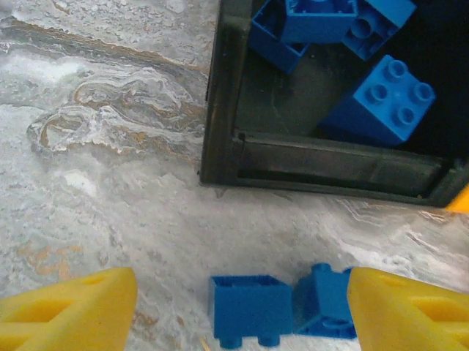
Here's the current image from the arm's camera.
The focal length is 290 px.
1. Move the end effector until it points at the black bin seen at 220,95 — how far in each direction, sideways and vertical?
Left 0.3 inches / up 2.1 inches.
